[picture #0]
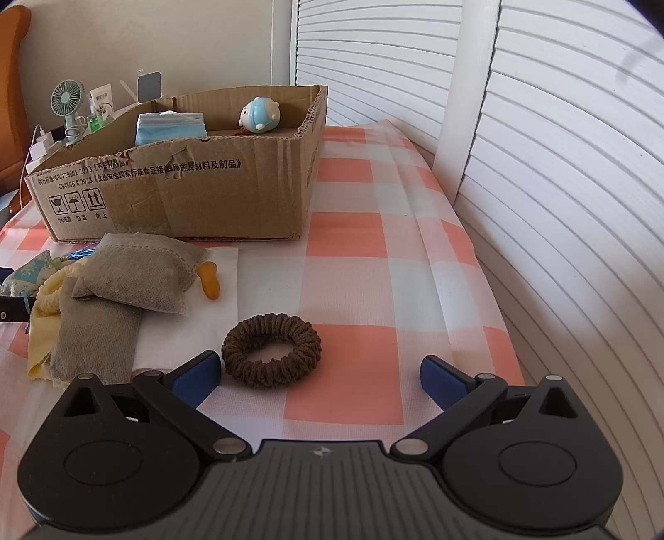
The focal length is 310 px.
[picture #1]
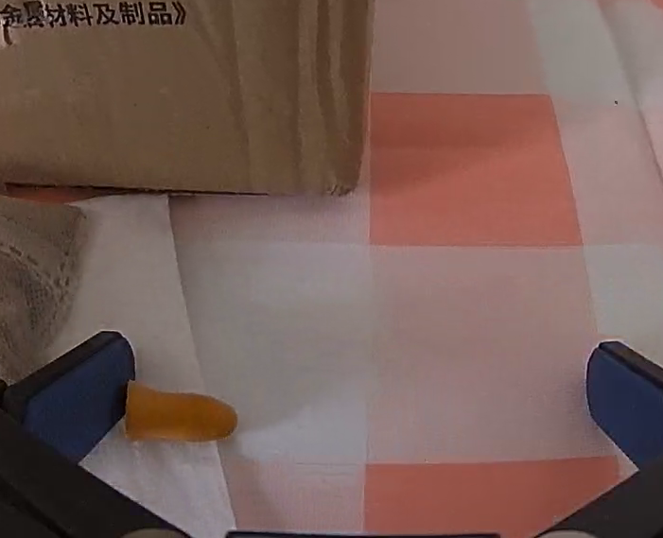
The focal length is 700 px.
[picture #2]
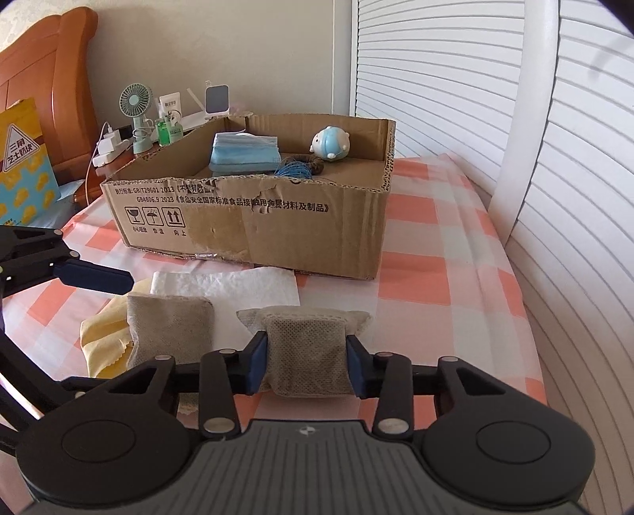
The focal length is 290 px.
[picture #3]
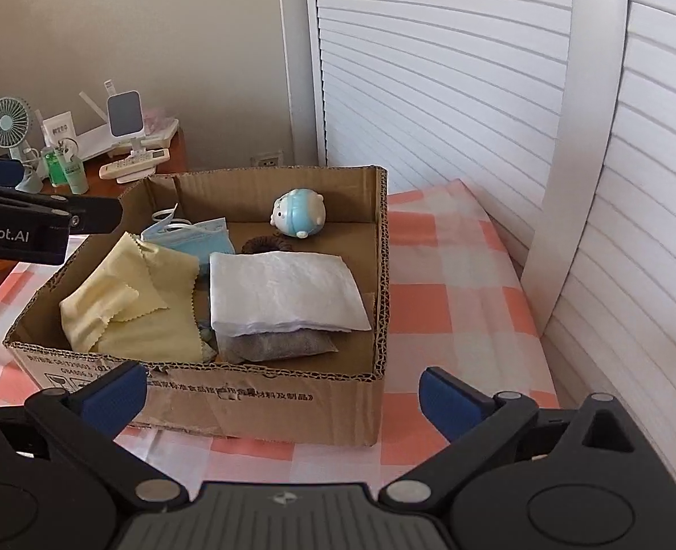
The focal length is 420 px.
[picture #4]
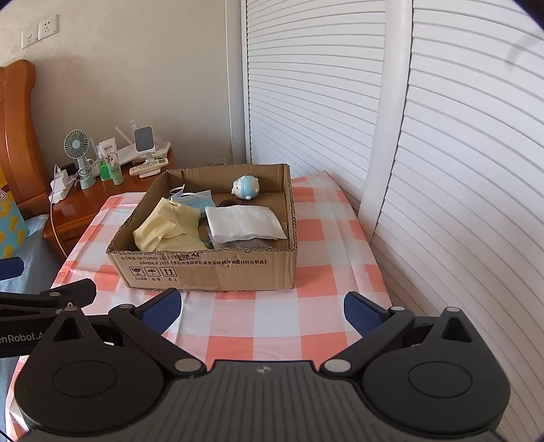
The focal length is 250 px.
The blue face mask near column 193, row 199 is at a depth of 42.4 centimeters.
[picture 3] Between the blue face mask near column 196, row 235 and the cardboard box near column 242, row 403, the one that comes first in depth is the cardboard box.
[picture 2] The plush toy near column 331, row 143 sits 34.5 centimeters from the camera.
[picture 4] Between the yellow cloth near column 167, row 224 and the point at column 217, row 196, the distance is 17.1 centimeters.
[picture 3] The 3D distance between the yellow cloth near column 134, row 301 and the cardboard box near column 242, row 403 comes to 11.6 centimeters.
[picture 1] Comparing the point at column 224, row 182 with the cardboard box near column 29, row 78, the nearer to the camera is the cardboard box near column 29, row 78.
